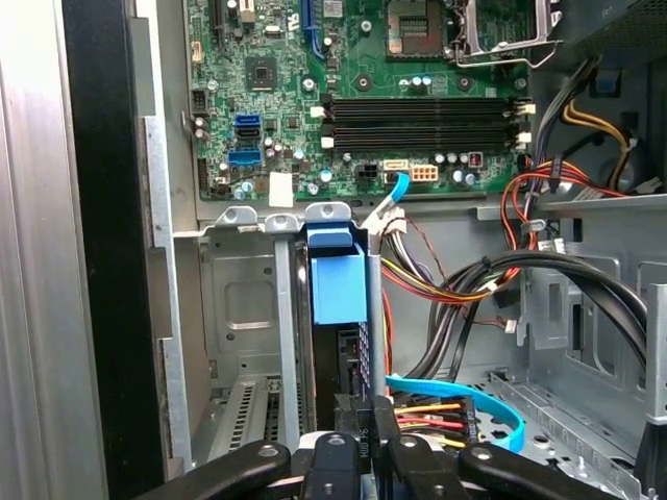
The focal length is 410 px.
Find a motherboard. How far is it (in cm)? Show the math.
Location: (337, 94)
Endpoints: (192, 100), (524, 100)
Size in the image = 524 - 192 = 332 px
Physical size: about 24.1 cm
Depth = focal length * physical size / size in the image = 410 * 24.1 / 332 = 29.8 cm
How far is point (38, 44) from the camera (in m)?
0.29
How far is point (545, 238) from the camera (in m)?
0.30
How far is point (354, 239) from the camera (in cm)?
16.9
